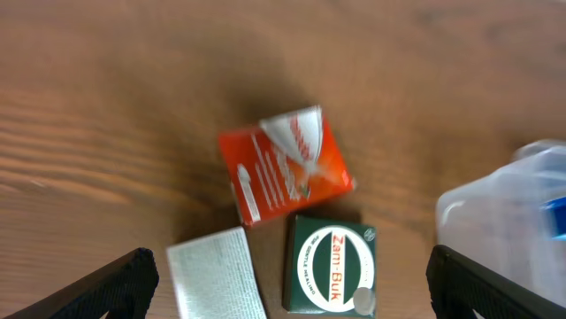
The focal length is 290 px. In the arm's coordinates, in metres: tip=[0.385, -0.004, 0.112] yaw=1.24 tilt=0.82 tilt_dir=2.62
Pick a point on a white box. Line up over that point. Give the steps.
White box: pixel (217, 275)
Going straight down, the gripper lands at: (254, 262)
Gap right in the picture ~ -0.023 m
Gap up in the picture ~ -0.008 m
Picture right, in the arm's axes = (cos(yaw), sin(yaw)) = (cos(1.24), sin(1.24)) = (0.325, 0.946)
Picture up, in the arm's axes = (-sin(yaw), cos(yaw)) = (-0.946, 0.325)
Move = gap right * picture right + gap up * picture up = -0.023 * (0.325, 0.946) + (-0.008) * (-0.946, 0.325) = (0.000, -0.024) m
New position = tip + move = (0.385, -0.004) + (0.000, -0.024) = (0.385, -0.028) m
Distance to move = sqrt(0.000**2 + (-0.024)**2) = 0.024 m
Already lined up (within 0.02 m)? 0.024 >= 0.02, so no
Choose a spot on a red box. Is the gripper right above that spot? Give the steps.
Red box: pixel (288, 164)
Going straight down, the gripper lands at: (254, 262)
Gap right in the picture ~ 0.022 m
Gap up in the picture ~ 0.067 m
Picture right, in the arm's axes = (cos(yaw), sin(yaw)) = (cos(1.24), sin(1.24)) = (0.325, 0.946)
Picture up, in the arm's axes = (-sin(yaw), cos(yaw)) = (-0.946, 0.325)
Move = gap right * picture right + gap up * picture up = 0.022 * (0.325, 0.946) + 0.067 * (-0.946, 0.325) = (-0.056, 0.043) m
New position = tip + move = (0.385, -0.004) + (-0.056, 0.043) = (0.329, 0.039) m
Distance to move = sqrt((-0.056)**2 + 0.043**2) = 0.071 m
Lined up (within 0.02 m)? 0.071 >= 0.02, so no
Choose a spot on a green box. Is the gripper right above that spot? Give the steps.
Green box: pixel (332, 265)
Going straight down, the gripper lands at: (254, 262)
Gap right in the picture ~ 0.054 m
Gap up in the picture ~ -0.001 m
Picture right, in the arm's axes = (cos(yaw), sin(yaw)) = (cos(1.24), sin(1.24)) = (0.325, 0.946)
Picture up, in the arm's axes = (-sin(yaw), cos(yaw)) = (-0.946, 0.325)
Move = gap right * picture right + gap up * picture up = 0.054 * (0.325, 0.946) + (-0.001) * (-0.946, 0.325) = (0.018, 0.051) m
New position = tip + move = (0.385, -0.004) + (0.018, 0.051) = (0.403, 0.047) m
Distance to move = sqrt(0.018**2 + 0.051**2) = 0.054 m
Lined up (within 0.02 m)? 0.054 >= 0.02, so no
